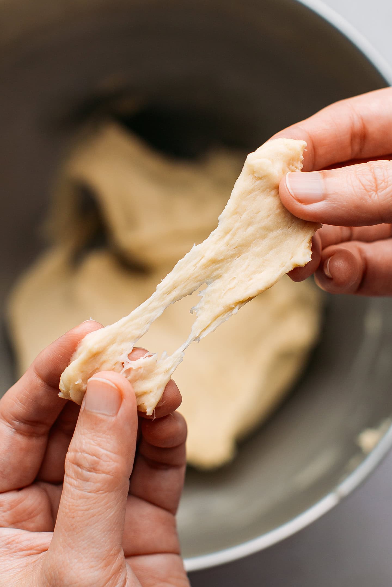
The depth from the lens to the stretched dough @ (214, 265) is 19.5 cm.
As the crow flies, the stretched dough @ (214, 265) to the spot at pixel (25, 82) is 15.4 cm.
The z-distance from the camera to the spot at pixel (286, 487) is 28.0 cm.
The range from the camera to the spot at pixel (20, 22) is 26.4 cm.
